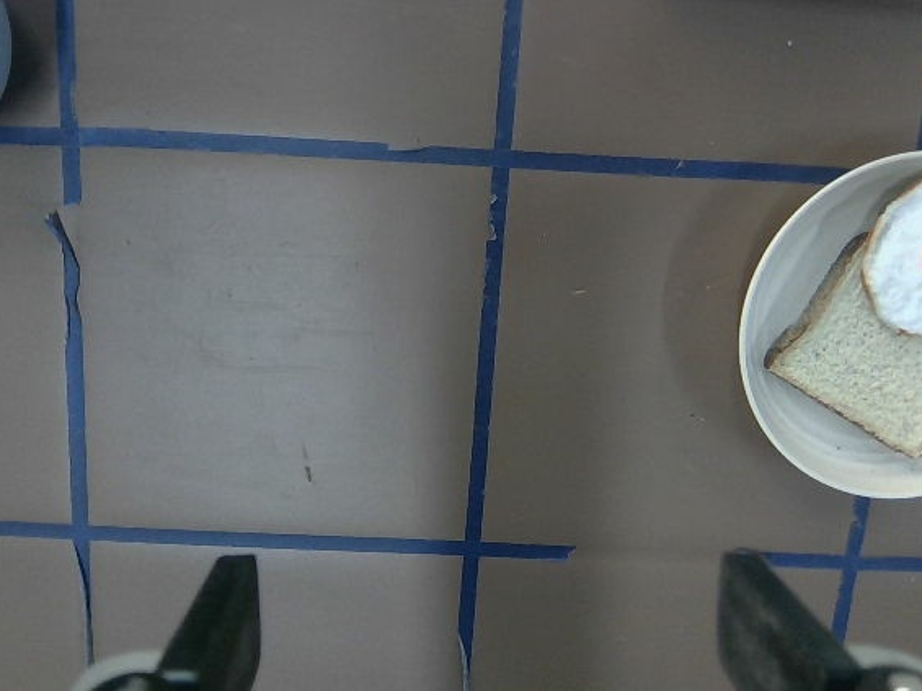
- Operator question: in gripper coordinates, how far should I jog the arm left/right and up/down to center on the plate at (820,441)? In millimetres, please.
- 223mm to the right, 59mm down
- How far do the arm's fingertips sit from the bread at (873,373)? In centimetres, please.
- 36.9cm
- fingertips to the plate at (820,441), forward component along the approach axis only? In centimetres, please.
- 29.0cm
